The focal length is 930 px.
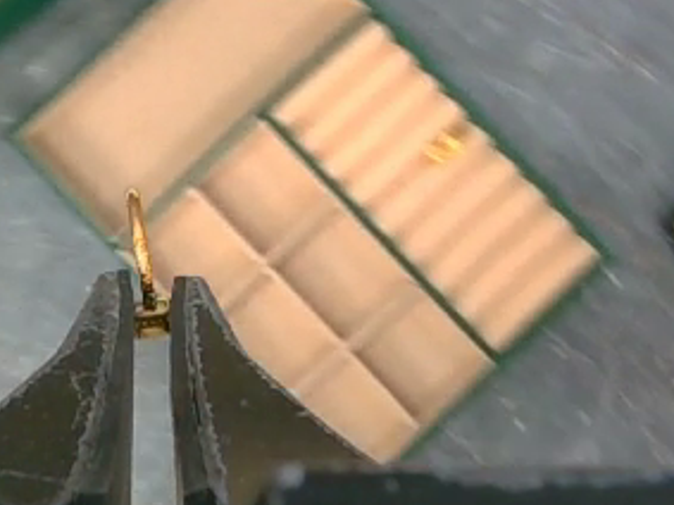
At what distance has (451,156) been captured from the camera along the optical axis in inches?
16.21

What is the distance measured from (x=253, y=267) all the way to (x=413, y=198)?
75 mm

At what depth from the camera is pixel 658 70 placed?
0.447 m

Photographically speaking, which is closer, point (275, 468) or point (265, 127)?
point (275, 468)

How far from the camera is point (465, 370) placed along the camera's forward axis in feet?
1.408

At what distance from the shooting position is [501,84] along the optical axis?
0.435 m

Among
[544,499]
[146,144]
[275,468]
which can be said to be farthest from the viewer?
[146,144]

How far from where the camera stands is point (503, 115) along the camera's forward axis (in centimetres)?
43.6

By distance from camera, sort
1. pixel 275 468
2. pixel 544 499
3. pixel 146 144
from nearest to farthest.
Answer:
pixel 544 499 → pixel 275 468 → pixel 146 144

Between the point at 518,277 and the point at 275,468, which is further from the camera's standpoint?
the point at 518,277

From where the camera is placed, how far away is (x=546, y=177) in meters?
0.440

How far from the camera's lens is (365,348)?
1.380 feet

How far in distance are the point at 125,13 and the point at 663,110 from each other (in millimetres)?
247

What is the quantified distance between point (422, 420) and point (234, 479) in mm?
360

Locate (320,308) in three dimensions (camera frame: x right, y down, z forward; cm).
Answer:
(-0.8, 2.4, 41.9)

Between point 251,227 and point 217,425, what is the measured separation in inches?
12.91

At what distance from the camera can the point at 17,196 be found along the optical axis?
0.400 meters

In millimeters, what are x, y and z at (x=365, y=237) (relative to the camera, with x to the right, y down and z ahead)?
(11, -7, 421)

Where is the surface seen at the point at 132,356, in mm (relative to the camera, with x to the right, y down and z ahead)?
(-23, 12, 104)

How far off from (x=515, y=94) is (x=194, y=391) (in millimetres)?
365

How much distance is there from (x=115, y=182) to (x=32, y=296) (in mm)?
63

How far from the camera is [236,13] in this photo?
1.343 ft
